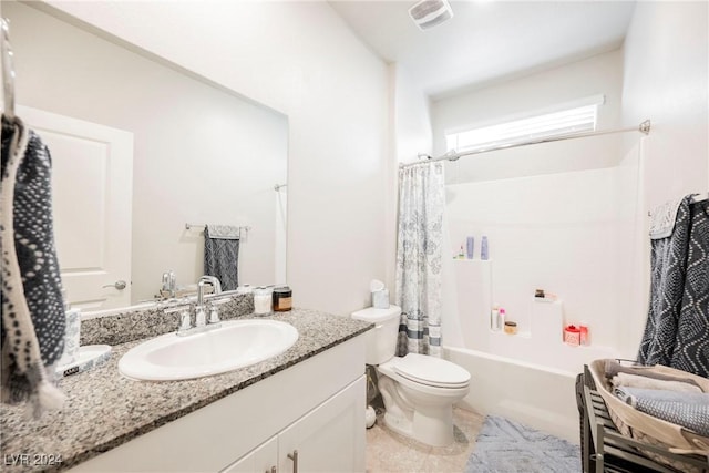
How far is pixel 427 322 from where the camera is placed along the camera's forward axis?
212 centimetres

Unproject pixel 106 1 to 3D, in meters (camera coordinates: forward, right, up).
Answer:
(0.90, -0.77, 0.73)

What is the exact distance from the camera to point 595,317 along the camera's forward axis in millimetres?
2115

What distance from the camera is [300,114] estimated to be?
1.56 metres

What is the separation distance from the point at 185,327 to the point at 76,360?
0.30 m

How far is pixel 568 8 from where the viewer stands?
1.74 metres

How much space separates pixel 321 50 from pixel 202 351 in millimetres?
1689

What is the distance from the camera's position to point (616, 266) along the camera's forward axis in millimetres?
2059

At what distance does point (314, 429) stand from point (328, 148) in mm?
1396

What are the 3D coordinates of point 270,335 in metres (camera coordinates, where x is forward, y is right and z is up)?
(1.11, -0.32, -0.38)

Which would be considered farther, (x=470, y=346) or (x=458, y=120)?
(x=458, y=120)

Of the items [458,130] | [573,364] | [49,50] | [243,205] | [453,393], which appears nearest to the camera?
[49,50]

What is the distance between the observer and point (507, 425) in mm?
1860

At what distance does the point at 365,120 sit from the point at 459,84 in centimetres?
116

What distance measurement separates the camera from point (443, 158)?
6.99 feet

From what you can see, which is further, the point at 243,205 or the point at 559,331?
the point at 559,331

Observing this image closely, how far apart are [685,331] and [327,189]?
1.50 m

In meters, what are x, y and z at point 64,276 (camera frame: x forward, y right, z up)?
(0.83, -0.84, -0.12)

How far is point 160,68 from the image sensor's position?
104 cm

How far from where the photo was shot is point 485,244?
248 cm

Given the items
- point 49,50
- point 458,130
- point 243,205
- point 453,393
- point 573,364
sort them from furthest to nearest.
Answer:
point 458,130 > point 573,364 > point 453,393 > point 243,205 > point 49,50

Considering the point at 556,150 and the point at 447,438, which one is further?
the point at 556,150

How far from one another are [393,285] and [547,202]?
1.40 m
